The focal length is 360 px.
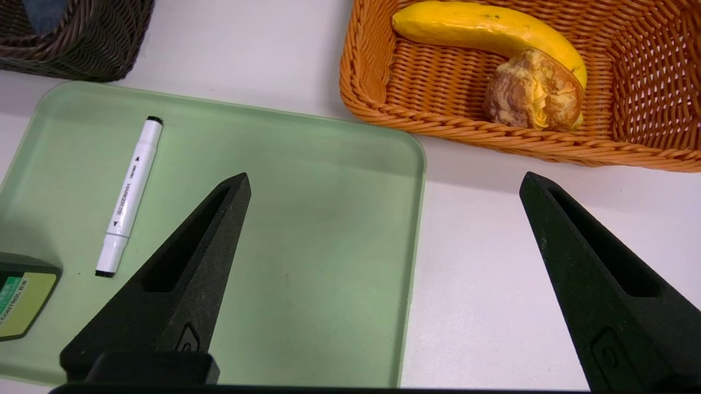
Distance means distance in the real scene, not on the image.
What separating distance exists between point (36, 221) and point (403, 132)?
35.3 cm

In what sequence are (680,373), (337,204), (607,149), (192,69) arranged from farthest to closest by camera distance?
(192,69)
(337,204)
(607,149)
(680,373)

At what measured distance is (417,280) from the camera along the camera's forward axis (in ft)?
1.044

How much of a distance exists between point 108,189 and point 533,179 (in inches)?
14.38

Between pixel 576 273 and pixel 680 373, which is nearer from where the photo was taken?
pixel 680 373

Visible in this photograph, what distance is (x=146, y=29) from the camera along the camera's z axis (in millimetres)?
385

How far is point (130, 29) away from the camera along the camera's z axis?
348 millimetres

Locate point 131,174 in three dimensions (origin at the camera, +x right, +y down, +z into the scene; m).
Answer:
(-0.202, -0.022, 0.322)

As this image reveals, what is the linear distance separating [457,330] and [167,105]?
0.353 m

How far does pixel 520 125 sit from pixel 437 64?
0.111 meters

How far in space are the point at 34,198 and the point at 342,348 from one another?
1.044 feet

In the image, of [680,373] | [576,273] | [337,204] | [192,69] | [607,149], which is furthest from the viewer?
[192,69]

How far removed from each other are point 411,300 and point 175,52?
35.3cm

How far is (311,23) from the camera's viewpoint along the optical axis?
39.4 cm

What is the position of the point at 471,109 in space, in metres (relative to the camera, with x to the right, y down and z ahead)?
(0.117, -0.088, 0.350)

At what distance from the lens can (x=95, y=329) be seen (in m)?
0.063

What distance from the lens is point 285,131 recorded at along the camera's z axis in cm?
35.5

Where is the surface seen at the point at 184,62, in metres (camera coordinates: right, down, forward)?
(-0.180, -0.146, 0.377)

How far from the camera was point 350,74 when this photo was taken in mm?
276

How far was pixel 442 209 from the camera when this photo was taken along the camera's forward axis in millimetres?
337

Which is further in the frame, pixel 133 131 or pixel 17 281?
pixel 133 131

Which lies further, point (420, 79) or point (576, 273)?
point (420, 79)

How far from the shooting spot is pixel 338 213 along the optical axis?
1.088 ft
